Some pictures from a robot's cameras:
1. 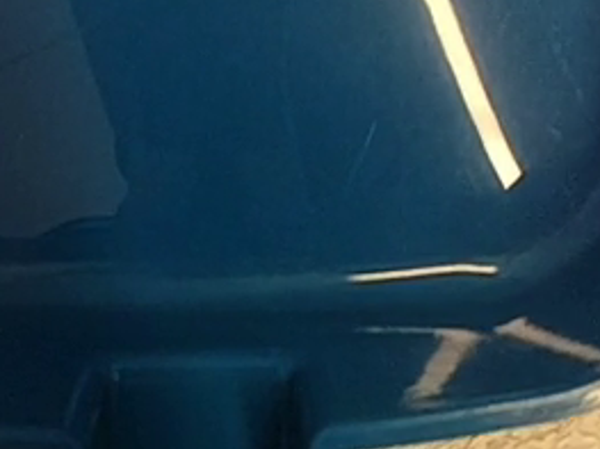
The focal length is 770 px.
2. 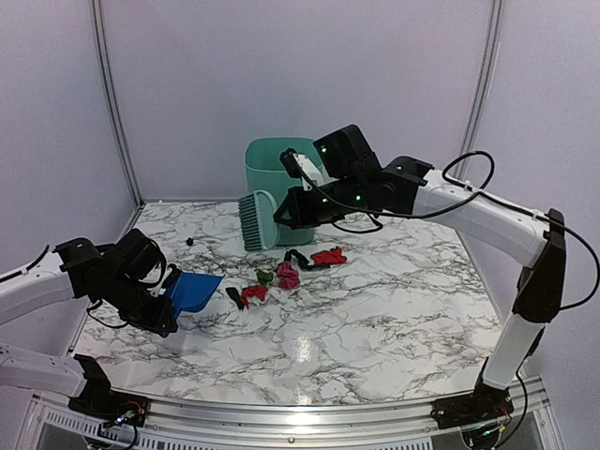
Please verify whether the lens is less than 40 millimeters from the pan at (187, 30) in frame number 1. No
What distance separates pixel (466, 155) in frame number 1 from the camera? Approx. 82 millimeters
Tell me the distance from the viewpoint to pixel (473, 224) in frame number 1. Approx. 81 millimeters
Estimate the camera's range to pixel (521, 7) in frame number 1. Approx. 82 millimeters
